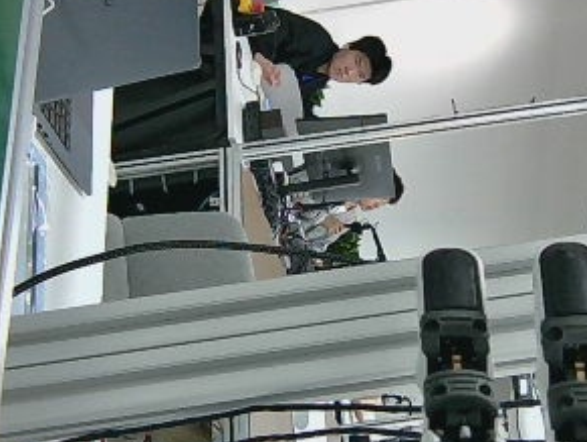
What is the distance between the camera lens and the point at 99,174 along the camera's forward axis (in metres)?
1.376

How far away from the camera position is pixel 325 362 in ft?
1.499

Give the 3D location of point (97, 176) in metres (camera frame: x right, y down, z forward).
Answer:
(-0.279, -0.064, 1.375)

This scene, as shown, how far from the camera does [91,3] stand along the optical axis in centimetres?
118.0

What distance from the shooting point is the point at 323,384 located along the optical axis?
45.4 cm

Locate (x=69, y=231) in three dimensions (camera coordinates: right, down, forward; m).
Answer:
(-0.278, 0.013, 1.197)

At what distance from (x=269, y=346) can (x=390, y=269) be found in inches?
2.87

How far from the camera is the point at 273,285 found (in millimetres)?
480

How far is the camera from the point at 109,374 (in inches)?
18.56

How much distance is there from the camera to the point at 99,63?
112.3 centimetres

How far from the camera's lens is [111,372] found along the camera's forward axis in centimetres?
47.1

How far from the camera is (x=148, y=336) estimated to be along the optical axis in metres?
0.477

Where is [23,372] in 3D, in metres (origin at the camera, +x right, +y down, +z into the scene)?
(-0.135, 0.076, 0.480)

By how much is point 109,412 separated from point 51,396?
31 millimetres
